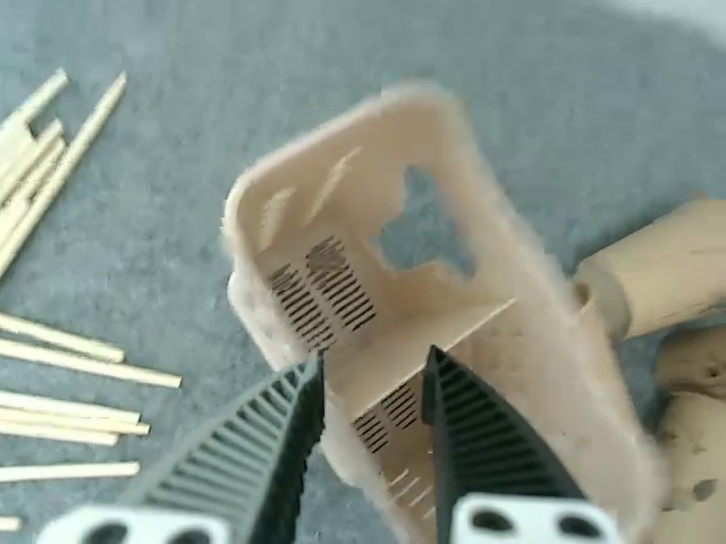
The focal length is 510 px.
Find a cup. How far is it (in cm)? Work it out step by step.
Position in the image: (657, 273)
Endpoints: (642, 227), (692, 317)
Span in the image = √((692 - 642)² + (317 - 227)²) = 103 px
Real span ≈ 6.8 cm
Depth = focal length · real span / span in the image = 510 · 6.8 / 103 = 33.7 cm
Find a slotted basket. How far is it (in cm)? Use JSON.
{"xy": [373, 227], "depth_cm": 31.1}
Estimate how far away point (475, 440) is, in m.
0.094
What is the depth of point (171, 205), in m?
0.281
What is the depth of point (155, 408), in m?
0.267
